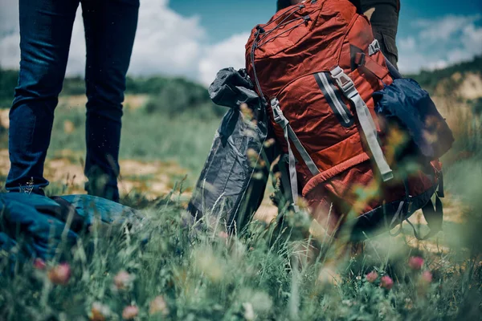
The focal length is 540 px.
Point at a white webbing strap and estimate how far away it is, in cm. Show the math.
Pixel: (364, 121)
Edge pixels: (338, 66), (390, 179)
Span in the image = sqrt((390 - 338)**2 + (179 - 66)**2) = 124 px
Real span ~ 29.8 cm
Depth = focal length * real span / span in the image = 540 * 29.8 / 124 = 129.8 cm
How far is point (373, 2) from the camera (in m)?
1.48
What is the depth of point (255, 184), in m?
1.39
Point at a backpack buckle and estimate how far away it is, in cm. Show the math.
Pixel: (278, 113)
Edge pixels: (272, 99), (283, 127)
Span in the image = sqrt((283 - 272)**2 + (127 - 99)**2) = 30 px
Real span ~ 7.7 cm
Depth = focal length * real span / span in the image = 540 * 7.7 / 30 = 138.6 cm
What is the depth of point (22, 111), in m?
1.34
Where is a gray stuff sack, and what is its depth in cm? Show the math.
Pixel: (230, 156)
Edge pixels: (226, 229), (243, 69)
Span in the image = sqrt((243 - 226)**2 + (229 - 69)**2) = 161 px
Real span ~ 41.4 cm
Depth = focal length * real span / span in the image = 540 * 41.4 / 161 = 138.9 cm
